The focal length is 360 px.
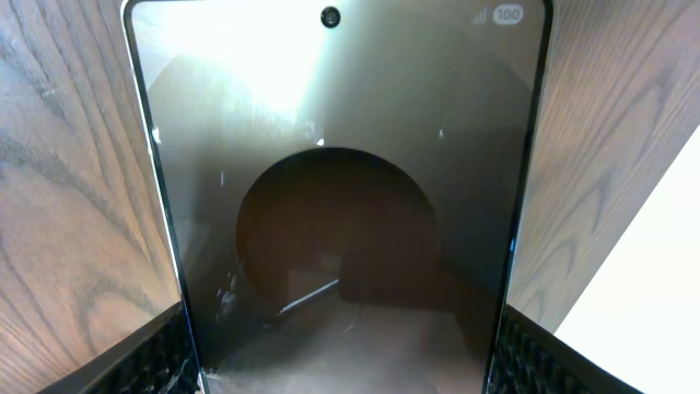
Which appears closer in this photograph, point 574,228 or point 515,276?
point 574,228

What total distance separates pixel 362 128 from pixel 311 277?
0.036 metres

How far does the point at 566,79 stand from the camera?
0.267 meters

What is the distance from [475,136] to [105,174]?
21.1 centimetres

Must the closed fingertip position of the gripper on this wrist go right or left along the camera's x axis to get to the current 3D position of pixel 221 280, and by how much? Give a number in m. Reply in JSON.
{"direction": "left", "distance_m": 0.030}

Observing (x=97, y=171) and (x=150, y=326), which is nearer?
(x=150, y=326)

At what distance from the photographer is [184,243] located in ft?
0.266

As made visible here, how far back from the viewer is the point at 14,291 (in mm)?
231

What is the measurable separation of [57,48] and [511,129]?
195 mm

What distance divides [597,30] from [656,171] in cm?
24.2

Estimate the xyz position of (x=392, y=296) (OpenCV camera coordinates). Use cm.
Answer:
(0.9, 2.3, 8.4)

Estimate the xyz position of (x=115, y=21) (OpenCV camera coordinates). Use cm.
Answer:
(-10.8, -8.0, 16.0)

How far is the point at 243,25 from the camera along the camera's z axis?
6.6 cm

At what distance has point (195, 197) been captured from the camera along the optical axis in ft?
0.253

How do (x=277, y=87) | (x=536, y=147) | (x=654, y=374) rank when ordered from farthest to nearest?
(x=654, y=374) → (x=536, y=147) → (x=277, y=87)

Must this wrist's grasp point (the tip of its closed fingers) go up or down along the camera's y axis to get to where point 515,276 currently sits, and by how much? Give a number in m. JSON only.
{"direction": "down", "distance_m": 0.065}

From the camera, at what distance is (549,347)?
0.069m

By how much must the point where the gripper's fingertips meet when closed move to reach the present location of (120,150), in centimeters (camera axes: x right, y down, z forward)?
(-12.8, -6.0, 10.1)

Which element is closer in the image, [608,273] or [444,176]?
[444,176]

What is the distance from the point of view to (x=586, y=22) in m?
0.242

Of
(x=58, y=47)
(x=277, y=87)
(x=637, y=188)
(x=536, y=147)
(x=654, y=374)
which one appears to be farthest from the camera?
(x=654, y=374)

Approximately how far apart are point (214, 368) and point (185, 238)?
0.038 metres

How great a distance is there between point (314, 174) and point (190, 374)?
0.189ft

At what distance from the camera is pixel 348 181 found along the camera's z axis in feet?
0.250

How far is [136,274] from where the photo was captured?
25.4cm

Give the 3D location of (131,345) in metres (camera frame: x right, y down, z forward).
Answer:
(-0.043, 0.029, 0.069)

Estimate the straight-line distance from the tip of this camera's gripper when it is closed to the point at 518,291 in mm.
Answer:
453
